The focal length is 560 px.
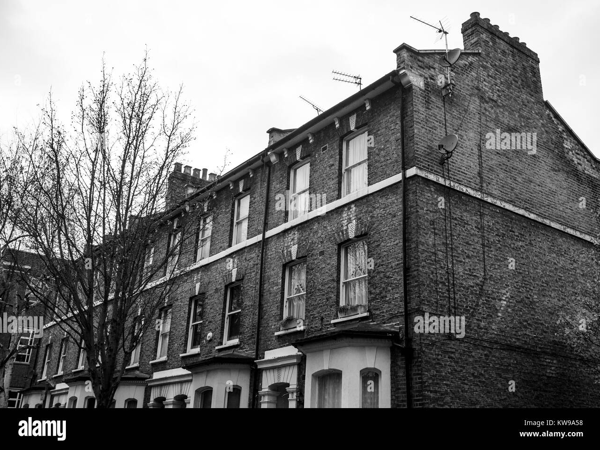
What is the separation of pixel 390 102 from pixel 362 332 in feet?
20.3

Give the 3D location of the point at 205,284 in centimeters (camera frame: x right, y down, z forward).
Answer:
(-334, 209, 1977)

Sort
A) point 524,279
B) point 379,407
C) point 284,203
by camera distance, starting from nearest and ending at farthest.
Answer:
point 379,407
point 524,279
point 284,203

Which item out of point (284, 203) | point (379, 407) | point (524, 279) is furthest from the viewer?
point (284, 203)

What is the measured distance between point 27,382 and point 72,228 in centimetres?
2563

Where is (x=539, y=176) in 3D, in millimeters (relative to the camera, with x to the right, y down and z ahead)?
(6982, -1419, 16242)

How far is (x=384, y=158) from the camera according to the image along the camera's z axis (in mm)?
14279

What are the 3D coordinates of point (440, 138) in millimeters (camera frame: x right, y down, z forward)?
(3569, -2190, 14136)

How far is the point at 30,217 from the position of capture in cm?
1315

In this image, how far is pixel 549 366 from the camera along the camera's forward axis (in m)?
14.1

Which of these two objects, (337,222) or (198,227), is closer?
(337,222)

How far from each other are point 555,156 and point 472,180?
14.5 feet

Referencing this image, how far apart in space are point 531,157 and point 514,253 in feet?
11.4

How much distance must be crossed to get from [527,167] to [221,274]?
1027 cm

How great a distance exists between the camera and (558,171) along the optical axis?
16.9 meters

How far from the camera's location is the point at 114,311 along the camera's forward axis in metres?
12.9

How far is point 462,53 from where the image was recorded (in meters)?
15.8

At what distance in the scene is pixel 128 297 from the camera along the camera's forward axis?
13.1 metres

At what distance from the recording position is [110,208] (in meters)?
13.1

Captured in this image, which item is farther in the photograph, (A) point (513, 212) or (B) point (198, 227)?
(B) point (198, 227)

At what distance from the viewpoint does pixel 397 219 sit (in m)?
13.2

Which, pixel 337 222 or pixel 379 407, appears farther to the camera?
pixel 337 222

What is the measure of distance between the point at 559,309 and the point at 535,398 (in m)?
2.87
